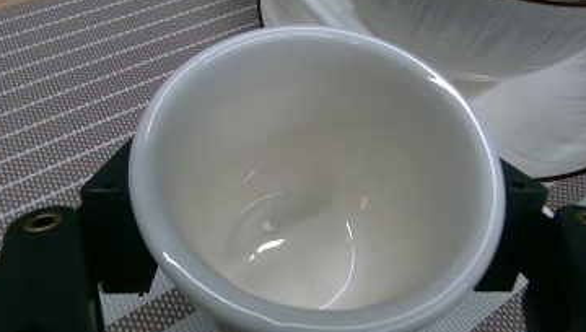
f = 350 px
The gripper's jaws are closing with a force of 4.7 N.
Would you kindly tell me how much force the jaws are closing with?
The jaws are closing with a force of 4.7 N.
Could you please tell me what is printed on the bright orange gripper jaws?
The jaws are black, with no visible print.
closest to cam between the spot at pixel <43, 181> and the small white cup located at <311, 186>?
small white cup located at <311, 186>
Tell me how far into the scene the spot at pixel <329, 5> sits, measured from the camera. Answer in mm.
152
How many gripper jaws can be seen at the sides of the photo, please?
There are two gripper jaws visible.
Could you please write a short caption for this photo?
Gripper around an empty white cup
